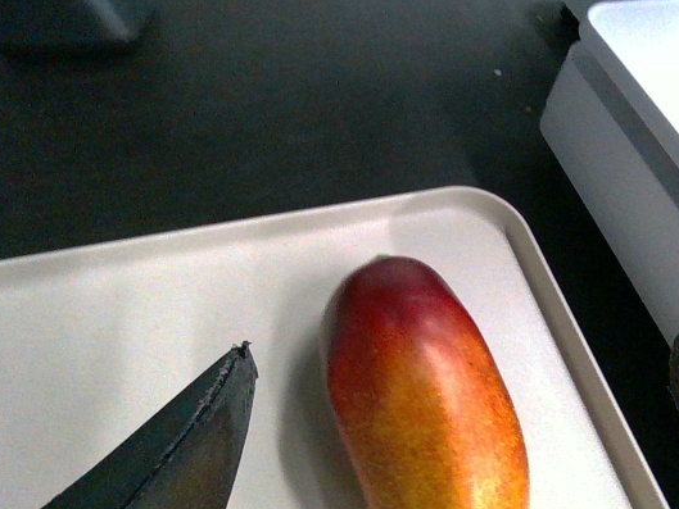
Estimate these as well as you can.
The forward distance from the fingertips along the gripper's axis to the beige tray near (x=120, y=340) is 9.3 cm.
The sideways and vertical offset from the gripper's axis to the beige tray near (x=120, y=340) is 13.5 cm left and 8.1 cm down.
